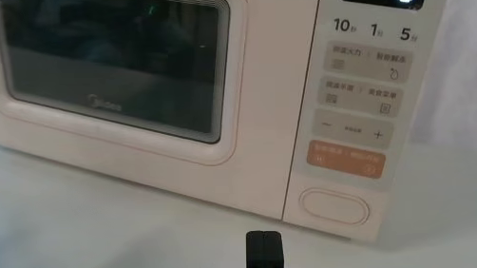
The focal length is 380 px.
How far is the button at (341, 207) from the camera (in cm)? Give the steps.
Actual span ≈ 5.7 cm
Opposite edges: (301, 197), (368, 214)
Span in the image = √((368 − 301)² + (214 − 197)²) = 69 px
Depth = focal length × actual span / span in the image = 380 × 5.7 / 69 = 31.4 cm
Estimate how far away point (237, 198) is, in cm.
34.0
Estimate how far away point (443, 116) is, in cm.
59.6
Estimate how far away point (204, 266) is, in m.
0.295
